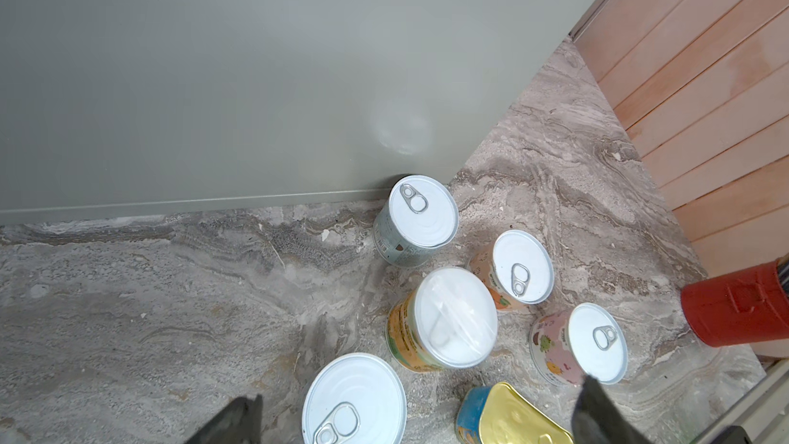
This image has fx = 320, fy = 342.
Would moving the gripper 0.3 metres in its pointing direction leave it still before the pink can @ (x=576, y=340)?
No

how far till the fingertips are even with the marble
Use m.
About 0.139 metres

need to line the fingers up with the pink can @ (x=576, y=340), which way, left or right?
Right

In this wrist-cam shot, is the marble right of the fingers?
No

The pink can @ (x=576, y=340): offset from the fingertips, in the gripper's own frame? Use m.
Right 0.168 metres, then down 0.153 metres, then forward 0.177 metres

